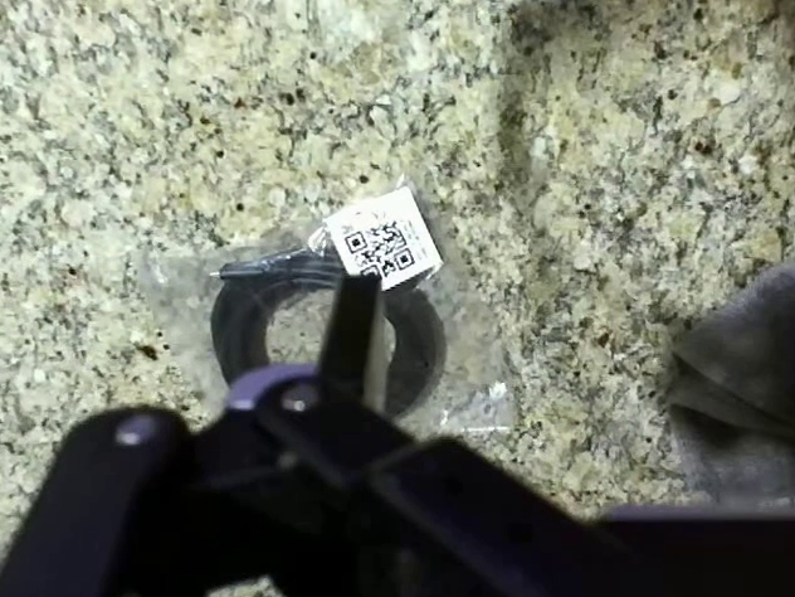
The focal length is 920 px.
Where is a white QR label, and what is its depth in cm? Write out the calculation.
Pixel: (399, 234)
Opposite edges: (341, 260), (424, 223)
Span in pixels = sqrt((424 - 341)^2 + (260 - 223)^2) = 91 px
Actual span ≈ 5.0 cm
Depth = focal length * actual span / span in pixels = 920 * 5.0 / 91 = 50.5 cm
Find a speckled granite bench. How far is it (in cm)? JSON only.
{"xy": [135, 83], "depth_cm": 50.3}
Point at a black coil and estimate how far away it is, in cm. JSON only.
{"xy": [238, 330], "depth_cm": 54.2}
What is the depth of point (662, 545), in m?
0.093
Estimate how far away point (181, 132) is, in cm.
51.3
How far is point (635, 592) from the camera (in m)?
0.074
